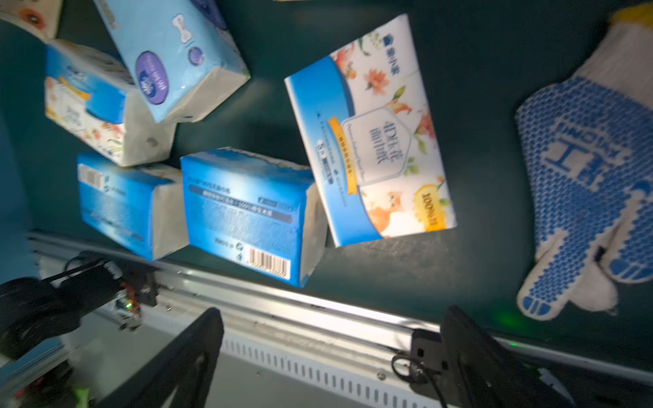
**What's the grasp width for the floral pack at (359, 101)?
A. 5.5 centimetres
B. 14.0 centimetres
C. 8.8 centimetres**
C

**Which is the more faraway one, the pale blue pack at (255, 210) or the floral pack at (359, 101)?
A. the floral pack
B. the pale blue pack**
B

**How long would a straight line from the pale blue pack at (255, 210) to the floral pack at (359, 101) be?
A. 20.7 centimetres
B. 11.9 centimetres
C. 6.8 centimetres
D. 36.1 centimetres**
B

